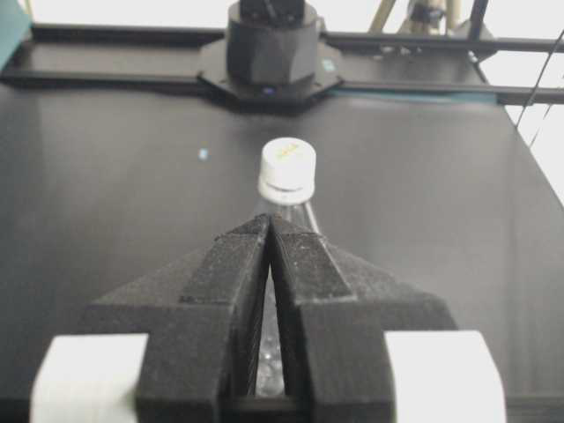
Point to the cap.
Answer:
(288, 170)

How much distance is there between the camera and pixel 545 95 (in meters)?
0.672

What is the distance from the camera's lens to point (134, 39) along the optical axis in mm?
769

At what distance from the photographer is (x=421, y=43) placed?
0.772m

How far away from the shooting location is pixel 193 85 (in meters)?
0.667
